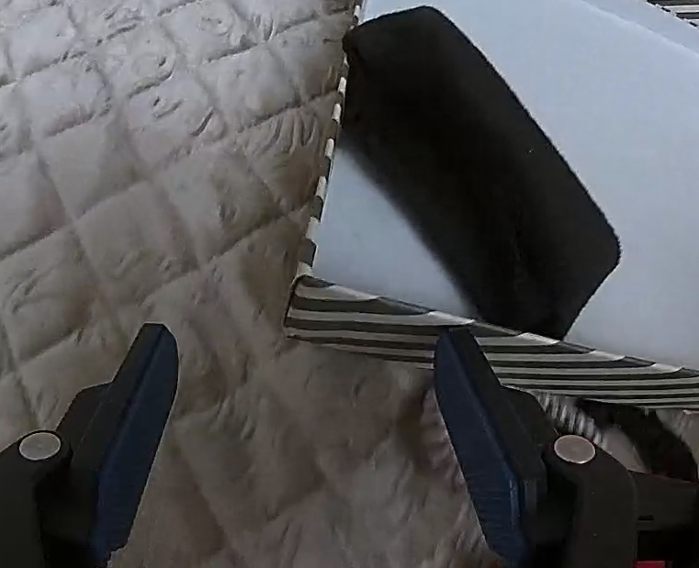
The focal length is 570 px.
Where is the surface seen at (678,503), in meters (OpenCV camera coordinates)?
(0.051, 0.036, 0.073)

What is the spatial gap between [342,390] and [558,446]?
0.081 metres

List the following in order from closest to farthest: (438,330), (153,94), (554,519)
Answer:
(554,519) < (438,330) < (153,94)

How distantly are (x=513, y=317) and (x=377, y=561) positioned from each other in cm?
7.7

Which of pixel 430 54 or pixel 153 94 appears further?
pixel 153 94

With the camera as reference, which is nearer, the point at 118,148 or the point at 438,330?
the point at 438,330

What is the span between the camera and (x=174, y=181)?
0.171m

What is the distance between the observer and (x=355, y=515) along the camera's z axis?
14.0cm

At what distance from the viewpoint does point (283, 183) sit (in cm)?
17.9

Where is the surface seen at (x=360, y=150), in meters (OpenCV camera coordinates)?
(0.004, -0.043, 0.180)

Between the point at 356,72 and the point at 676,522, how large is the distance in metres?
0.149

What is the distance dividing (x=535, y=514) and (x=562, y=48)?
22.7 cm

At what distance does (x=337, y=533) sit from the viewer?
0.137 metres

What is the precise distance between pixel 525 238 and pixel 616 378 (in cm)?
4.8

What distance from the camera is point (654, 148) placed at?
0.220 meters

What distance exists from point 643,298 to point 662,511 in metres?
0.129

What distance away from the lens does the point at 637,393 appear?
0.501 feet

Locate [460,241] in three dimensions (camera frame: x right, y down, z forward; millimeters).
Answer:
(33, -12, 168)

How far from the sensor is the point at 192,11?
0.676 feet

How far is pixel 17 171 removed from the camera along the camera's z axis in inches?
6.35

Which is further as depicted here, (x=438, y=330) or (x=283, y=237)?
(x=283, y=237)

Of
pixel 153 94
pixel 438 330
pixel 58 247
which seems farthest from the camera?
pixel 153 94

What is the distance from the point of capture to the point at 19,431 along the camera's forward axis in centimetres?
12.9
